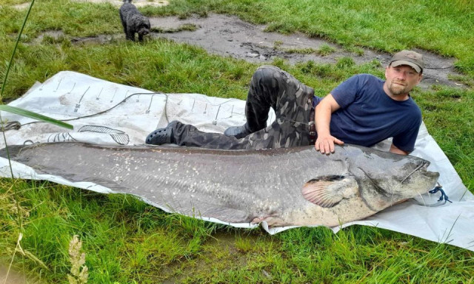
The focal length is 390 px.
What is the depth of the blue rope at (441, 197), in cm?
299.5
